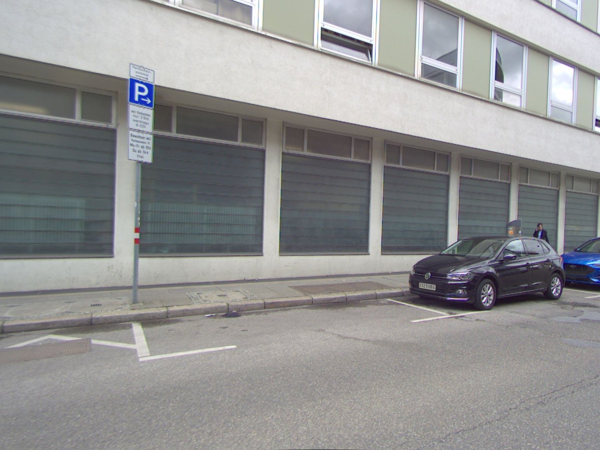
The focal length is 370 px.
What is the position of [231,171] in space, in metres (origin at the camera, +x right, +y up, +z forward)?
(-1.70, 1.28, 9.33)

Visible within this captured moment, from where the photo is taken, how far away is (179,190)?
875cm

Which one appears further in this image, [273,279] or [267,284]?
[273,279]

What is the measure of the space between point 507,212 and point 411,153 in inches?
179

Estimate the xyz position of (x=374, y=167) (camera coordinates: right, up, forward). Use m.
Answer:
(2.27, 1.67, 11.13)

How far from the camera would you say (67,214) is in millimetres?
7921

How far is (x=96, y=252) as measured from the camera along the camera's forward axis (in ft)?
26.3

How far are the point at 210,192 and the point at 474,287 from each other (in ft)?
20.4

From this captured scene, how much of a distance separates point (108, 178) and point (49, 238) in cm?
161

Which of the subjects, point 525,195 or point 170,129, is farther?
point 525,195

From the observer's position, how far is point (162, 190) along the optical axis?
866cm

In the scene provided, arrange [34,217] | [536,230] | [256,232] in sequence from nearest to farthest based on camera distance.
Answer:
[34,217], [256,232], [536,230]

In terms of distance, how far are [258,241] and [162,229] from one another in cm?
229

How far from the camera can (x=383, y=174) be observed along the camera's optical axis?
11.3 metres

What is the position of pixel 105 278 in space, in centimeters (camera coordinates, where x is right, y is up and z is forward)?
(-411, -110, 809)

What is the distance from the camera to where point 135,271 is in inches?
328

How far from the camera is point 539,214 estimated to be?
595 inches

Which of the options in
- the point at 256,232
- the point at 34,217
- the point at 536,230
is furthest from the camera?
the point at 536,230

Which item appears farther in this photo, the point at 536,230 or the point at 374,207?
the point at 536,230

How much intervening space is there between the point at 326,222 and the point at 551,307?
19.0 feet

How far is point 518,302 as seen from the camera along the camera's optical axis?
7441 mm

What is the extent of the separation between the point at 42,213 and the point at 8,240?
738 mm

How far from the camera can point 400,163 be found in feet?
38.2
